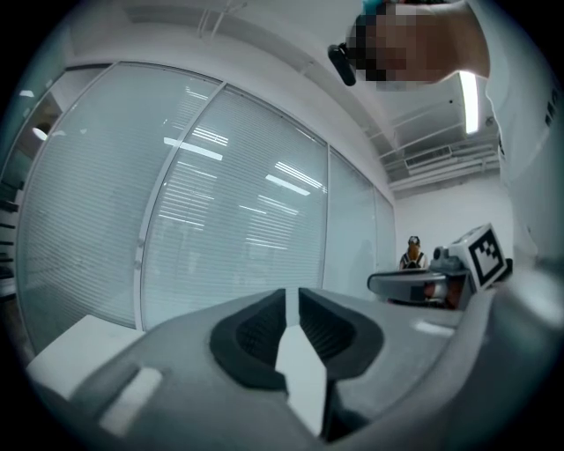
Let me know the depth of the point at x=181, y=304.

50 centimetres

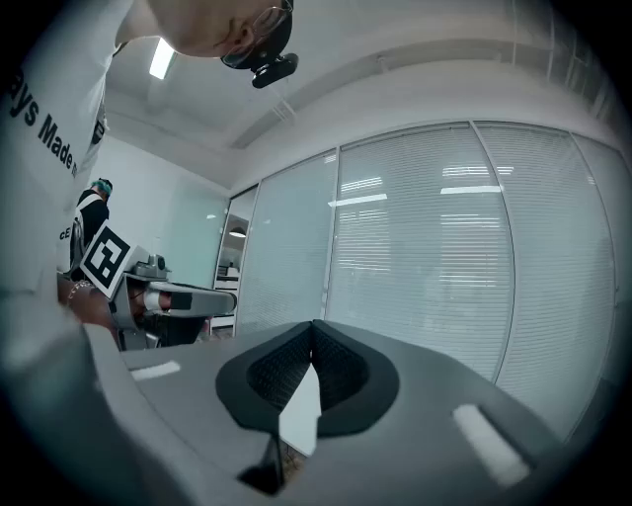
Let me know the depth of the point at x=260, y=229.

175 centimetres

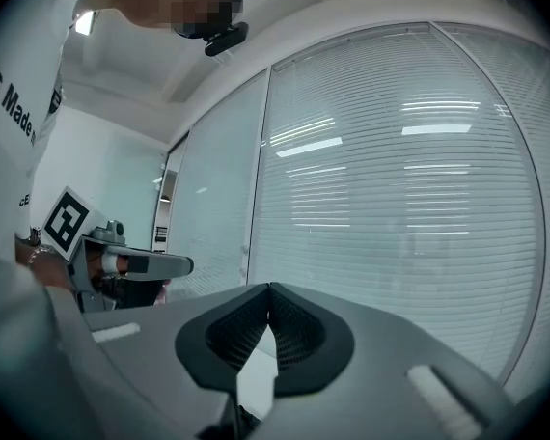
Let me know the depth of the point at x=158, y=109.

192 centimetres

